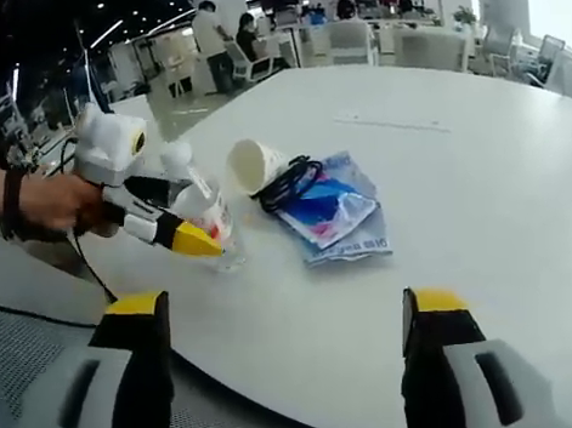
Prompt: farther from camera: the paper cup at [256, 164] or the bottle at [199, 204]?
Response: the paper cup

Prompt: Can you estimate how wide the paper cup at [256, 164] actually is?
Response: 2.9 inches

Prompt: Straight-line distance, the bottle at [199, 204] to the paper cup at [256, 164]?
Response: 4.5 inches

